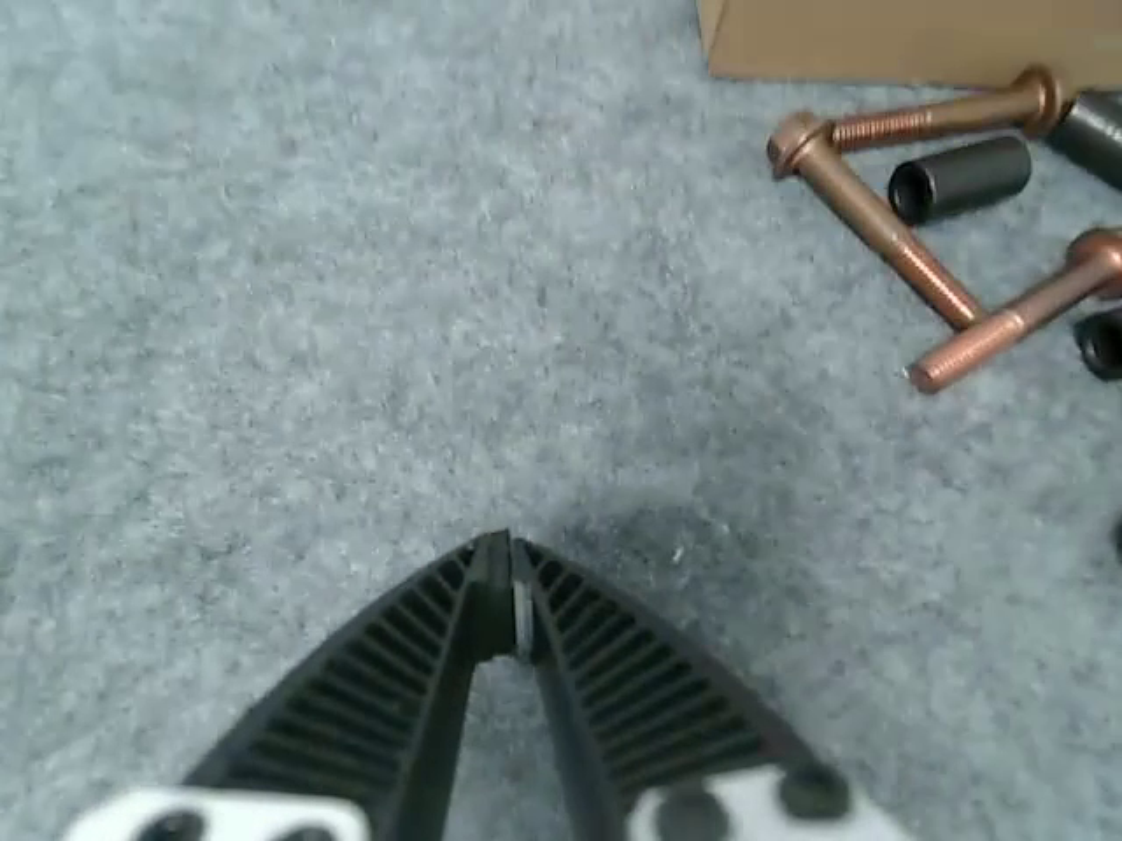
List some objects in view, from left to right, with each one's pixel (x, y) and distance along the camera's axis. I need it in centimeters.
- copper bolt: [802, 144], 21.9 cm
- black cylindrical tube: [949, 183], 21.3 cm
- cardboard box: [954, 42], 23.0 cm
- copper bolt: [1035, 100], 23.3 cm
- black cylindrical tube: [1089, 135], 23.2 cm
- copper bolt: [1094, 258], 21.0 cm
- black cylindrical tube: [1098, 337], 20.6 cm

